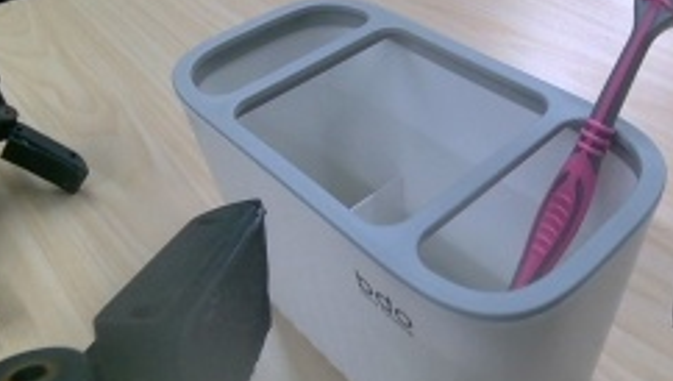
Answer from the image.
1. Need depth of the grey three-compartment holder at (387,229) from the camera. [millimetres] Number only.
140
2. Where along the depth axis is the pink toothbrush at (607,104), counting from the camera? [millimetres] Number only.
151
3. Estimate the distance that separates the pink toothbrush at (607,104) and the point at (337,157). [millimetres] Number only.
127
4. Is the point at (221,190) nearer to the point the photo was taken from than the point at (563,79)? Reply YES or NO.
YES
5. Along the viewing direction, how far away is the point at (337,157)? [millimetres] Number only.
257
6. Can you estimate how far the grey three-compartment holder at (387,229) is from the point at (460,76)? [millimetres] Number only.
79
